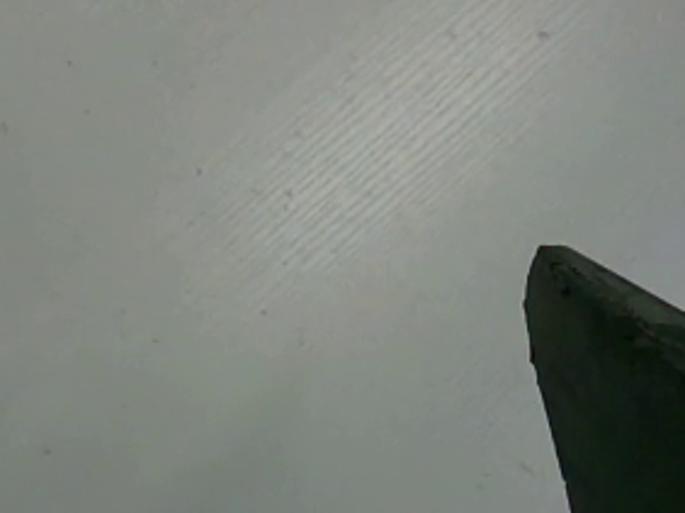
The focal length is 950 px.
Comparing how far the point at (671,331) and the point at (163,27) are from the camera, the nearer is the point at (671,331).
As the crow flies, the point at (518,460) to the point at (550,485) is 0.6 inches.
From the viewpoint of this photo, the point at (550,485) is 15.5 inches away.
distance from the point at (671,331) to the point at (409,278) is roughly 11.3 inches
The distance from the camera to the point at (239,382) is 14.9 inches.
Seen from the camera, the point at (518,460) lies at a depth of 15.5 inches.
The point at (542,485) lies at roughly 15.5 inches from the camera.
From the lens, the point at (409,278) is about 15.5 inches away.
